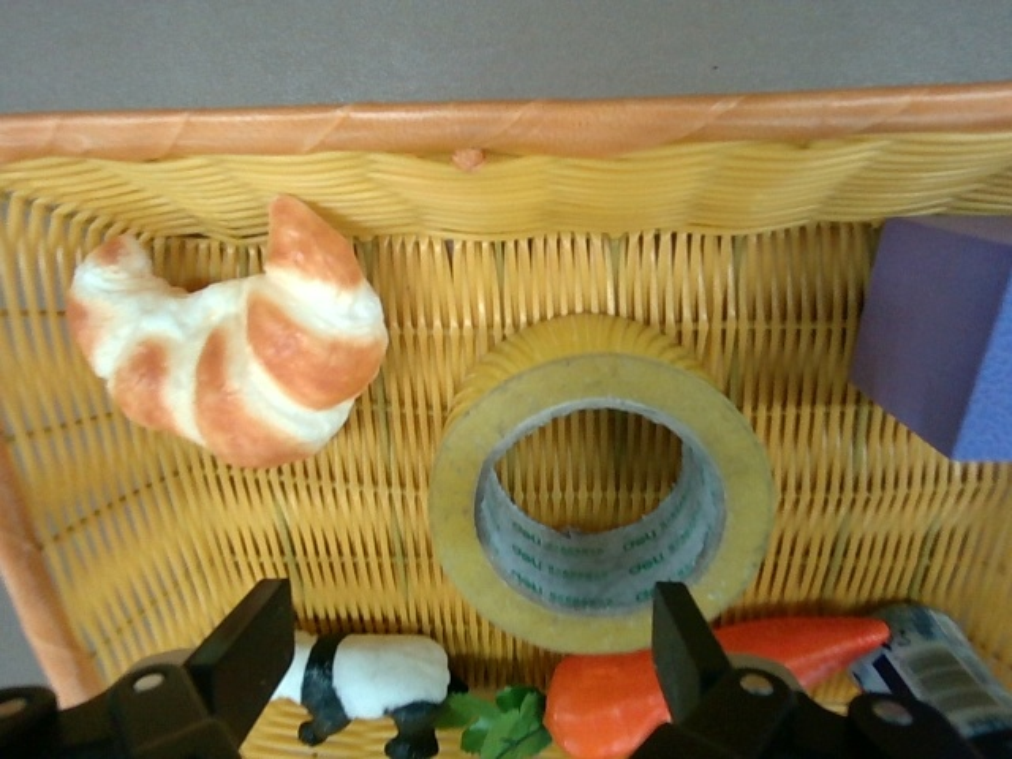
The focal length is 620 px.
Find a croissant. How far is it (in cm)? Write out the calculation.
Location: (237, 356)
Endpoints: (97, 374), (381, 307)
Apparent size = sqrt((381 - 97)**2 + (374 - 307)**2) = 292 px
Actual size ~ 9.5 cm
Distance from the camera = focal length * actual size / apparent size = 620 * 9.5 / 292 = 20.2 cm
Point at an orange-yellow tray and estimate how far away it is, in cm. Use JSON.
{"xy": [506, 127], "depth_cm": 15.0}
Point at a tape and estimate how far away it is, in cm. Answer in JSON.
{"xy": [601, 483], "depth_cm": 25.0}
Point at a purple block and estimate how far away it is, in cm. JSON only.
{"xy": [944, 332], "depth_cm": 17.4}
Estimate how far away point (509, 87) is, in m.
0.202
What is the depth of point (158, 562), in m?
0.244
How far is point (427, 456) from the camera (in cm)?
24.5
